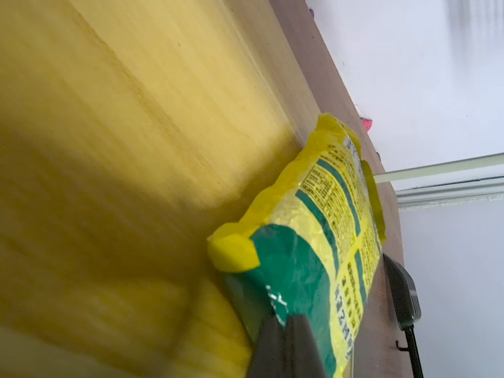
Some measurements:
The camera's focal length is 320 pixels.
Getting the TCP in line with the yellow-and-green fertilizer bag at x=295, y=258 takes 0.3 in right and 0.1 in up.
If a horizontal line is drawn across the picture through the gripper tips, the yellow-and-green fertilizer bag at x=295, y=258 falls above it.
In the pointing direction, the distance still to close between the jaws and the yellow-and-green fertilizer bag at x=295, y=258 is 1.1 in.
